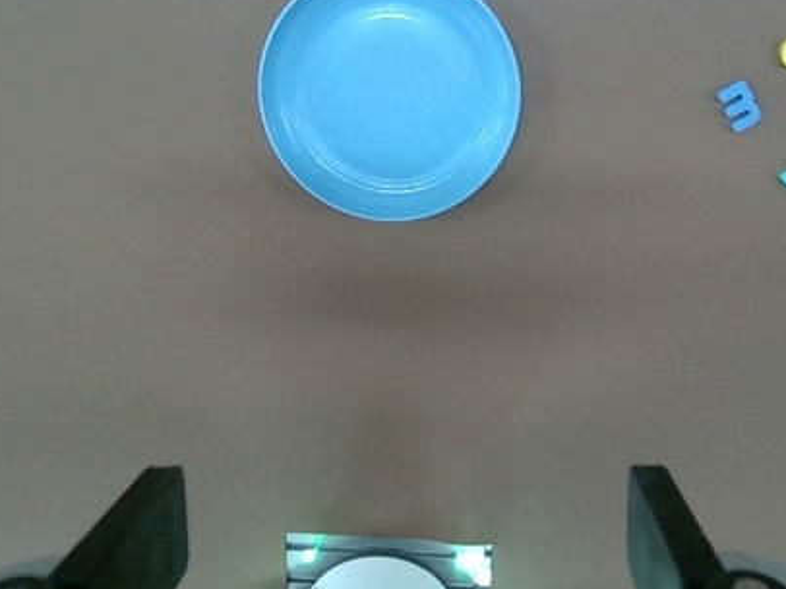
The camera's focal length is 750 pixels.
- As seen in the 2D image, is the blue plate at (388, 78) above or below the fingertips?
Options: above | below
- above
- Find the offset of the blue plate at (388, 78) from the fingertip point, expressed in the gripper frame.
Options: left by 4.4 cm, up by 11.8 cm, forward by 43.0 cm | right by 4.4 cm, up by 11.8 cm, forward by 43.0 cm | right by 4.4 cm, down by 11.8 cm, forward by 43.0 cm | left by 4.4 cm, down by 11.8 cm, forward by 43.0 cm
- left by 4.4 cm, up by 11.8 cm, forward by 43.0 cm
